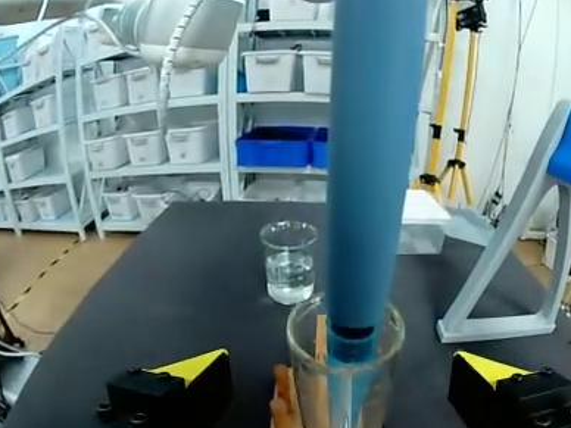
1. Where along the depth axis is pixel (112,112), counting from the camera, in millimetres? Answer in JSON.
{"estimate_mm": 1773}
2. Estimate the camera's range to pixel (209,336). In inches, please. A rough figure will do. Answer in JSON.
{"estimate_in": 13}
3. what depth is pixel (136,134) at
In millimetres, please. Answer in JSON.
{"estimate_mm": 1827}
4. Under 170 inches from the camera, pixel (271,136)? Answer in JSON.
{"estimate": true}
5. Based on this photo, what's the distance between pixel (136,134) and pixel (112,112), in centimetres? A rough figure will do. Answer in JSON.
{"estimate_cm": 25}
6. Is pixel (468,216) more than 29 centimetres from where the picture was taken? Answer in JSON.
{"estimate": true}
